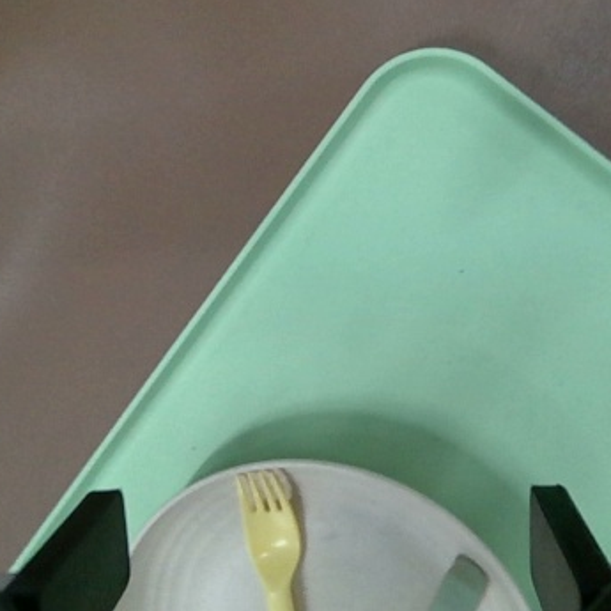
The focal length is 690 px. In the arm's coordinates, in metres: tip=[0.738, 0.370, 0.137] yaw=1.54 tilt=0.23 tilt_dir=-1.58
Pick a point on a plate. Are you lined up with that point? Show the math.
Plate: at (371, 565)
Spot straight below the gripper: (417, 349)
Gap right in the image ~ -0.021 m
Gap up in the image ~ -0.100 m
Image right, in the arm's axes = (cos(yaw), sin(yaw)) = (cos(1.54), sin(1.54)) = (0.031, 1.000)
Image up, in the arm's axes = (-sin(yaw), cos(yaw)) = (-1.000, 0.031)
Move = gap right * image right + gap up * image up = -0.021 * (0.031, 1.000) + (-0.100) * (-1.000, 0.031) = (0.099, -0.024) m
Goal = tip + move = (0.738, 0.370) + (0.099, -0.024) = (0.837, 0.346) m
Distance to move = sqrt(0.099**2 + (-0.024)**2) = 0.102 m
Lined up (within 0.02 m)? 0.102 >= 0.02, so no
